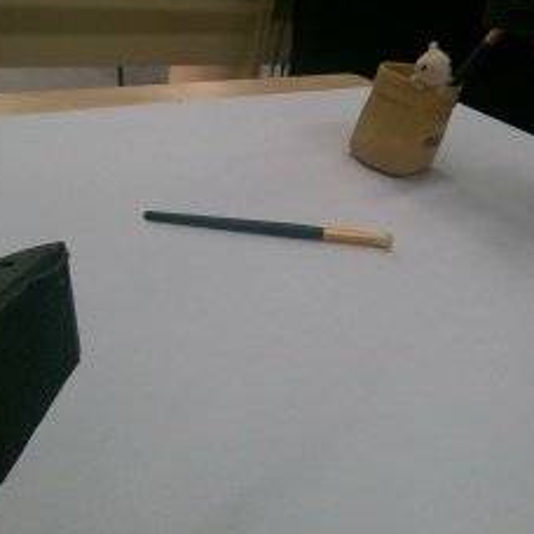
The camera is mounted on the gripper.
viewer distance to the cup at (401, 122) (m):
0.408
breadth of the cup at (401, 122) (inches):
2.8
